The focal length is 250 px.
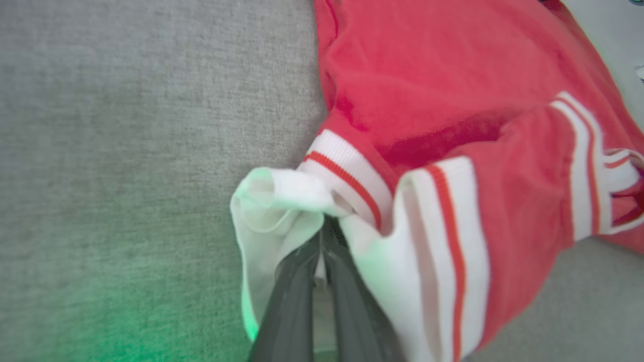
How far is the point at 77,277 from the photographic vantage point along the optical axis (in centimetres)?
7.1

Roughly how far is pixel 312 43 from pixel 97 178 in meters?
0.10

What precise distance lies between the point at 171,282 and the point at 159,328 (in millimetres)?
14

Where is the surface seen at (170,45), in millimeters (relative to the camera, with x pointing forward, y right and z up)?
(94, -58, 51)

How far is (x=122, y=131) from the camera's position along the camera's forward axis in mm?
82

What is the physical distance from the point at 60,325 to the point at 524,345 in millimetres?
192

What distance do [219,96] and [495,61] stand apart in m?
0.19

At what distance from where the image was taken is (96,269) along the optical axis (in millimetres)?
73

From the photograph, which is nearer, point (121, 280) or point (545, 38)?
point (121, 280)

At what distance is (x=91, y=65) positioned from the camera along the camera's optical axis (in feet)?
0.28

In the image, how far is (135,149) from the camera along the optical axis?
8.2 cm

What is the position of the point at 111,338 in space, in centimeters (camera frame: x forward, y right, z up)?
(7.0, -6.2, -4.9)

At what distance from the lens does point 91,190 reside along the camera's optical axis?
7.6cm

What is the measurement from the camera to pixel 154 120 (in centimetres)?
8.6

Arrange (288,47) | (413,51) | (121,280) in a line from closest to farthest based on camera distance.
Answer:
(121,280), (288,47), (413,51)

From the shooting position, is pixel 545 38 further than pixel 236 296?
Yes

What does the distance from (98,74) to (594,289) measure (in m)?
0.28

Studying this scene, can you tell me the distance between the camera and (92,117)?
0.08m

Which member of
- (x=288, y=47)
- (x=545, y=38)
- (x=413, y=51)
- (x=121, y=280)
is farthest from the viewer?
(x=545, y=38)

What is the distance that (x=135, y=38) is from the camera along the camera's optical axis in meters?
0.09

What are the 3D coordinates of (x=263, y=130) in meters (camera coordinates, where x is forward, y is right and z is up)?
(0.097, -0.022, 0.017)
